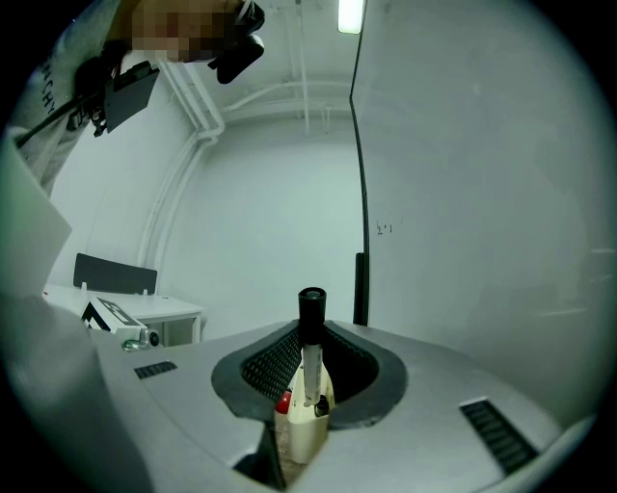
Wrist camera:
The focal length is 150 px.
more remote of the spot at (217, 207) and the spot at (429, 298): The spot at (217, 207)
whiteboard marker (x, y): (310, 359)
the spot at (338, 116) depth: 1.90 metres
